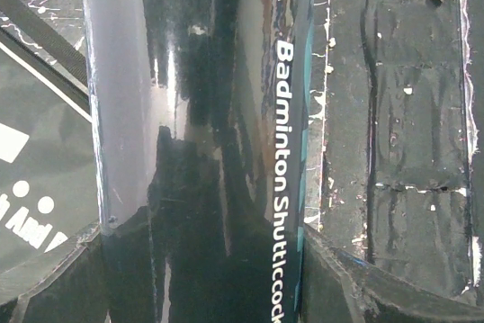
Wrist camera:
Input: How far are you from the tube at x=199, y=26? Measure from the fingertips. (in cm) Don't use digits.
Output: eight centimetres
